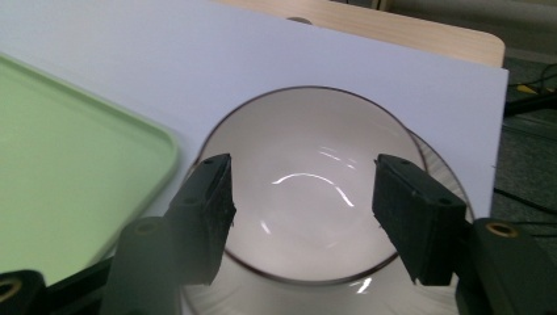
<question>Can you tell me which is farther away, pixel [444, 122] or pixel [503, 213]?
(A) pixel [444, 122] (B) pixel [503, 213]</question>
<answer>(B)</answer>
<question>Which is at a greater distance from the camera, pixel [314, 160] or pixel [67, 146]?
(A) pixel [314, 160] (B) pixel [67, 146]</question>
<answer>(B)</answer>
<question>Is pixel [448, 131] more than 60 centimeters from where the picture was taken?
(A) No (B) Yes</question>
<answer>(A)</answer>
<question>Distance, pixel [444, 122] to pixel [67, 146]?
(A) 93.6 centimeters (B) 33.1 centimeters (C) 55.7 centimeters (D) 157.5 centimeters</question>
<answer>(B)</answer>
<question>What's the camera's distance to pixel [333, 265]?
(A) 9.6 centimeters (B) 17.7 centimeters</question>
<answer>(B)</answer>
<question>Say how far pixel [333, 265] is from pixel [503, 213].
(A) 218.9 centimeters (B) 115.1 centimeters</question>
<answer>(B)</answer>
